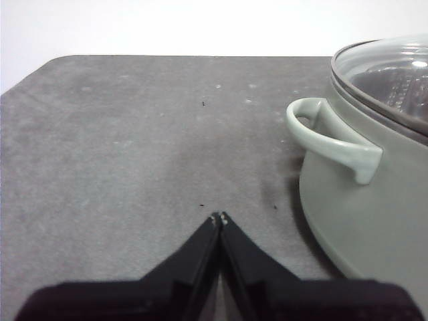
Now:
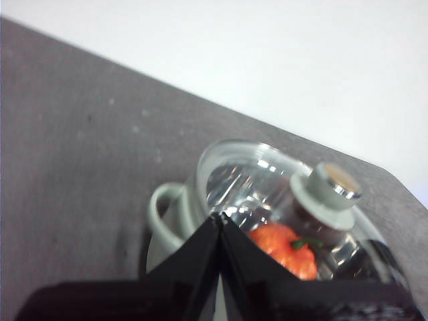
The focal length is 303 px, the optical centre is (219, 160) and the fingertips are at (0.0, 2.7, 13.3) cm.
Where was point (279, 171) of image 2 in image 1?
out of view
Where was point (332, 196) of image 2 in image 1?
out of view
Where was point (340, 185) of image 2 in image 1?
out of view
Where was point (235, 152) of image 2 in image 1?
[370, 60]
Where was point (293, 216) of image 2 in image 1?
out of view
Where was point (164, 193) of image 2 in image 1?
[300, 107]
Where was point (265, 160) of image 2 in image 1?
[422, 59]
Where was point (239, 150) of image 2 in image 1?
[373, 55]
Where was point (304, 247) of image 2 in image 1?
out of view
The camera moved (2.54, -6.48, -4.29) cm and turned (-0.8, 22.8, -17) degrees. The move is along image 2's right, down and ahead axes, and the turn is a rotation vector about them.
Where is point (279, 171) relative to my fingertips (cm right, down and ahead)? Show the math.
Match in image 1: out of view, so can't triangulate
Depth by eye: about 38.7 cm
Right of the camera = (x - centre x) * depth / focal length = (279 - 219) * 38.7 / 303 = 7.7 cm
Down from the camera = (y - centre y) * depth / focal length = (171 - 160) * 38.7 / 303 = 1.4 cm
Offset = (right, down, depth) - fingertips = (7.7, 1.4, 38.7) - (0.0, 2.7, 13.3) = (7.7, -1.3, 25.4) cm
Between the fingers? no
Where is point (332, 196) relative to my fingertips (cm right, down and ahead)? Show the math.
Match in image 1: out of view, so can't triangulate
Depth by eye: about 26.9 cm
Right of the camera = (x - centre x) * depth / focal length = (332 - 219) * 26.9 / 303 = 10.0 cm
Down from the camera = (y - centre y) * depth / focal length = (196 - 160) * 26.9 / 303 = 3.2 cm
Offset = (right, down, depth) - fingertips = (10.0, 3.2, 26.9) - (0.0, 2.7, 13.3) = (10.0, 0.5, 13.6) cm
Between the fingers? no
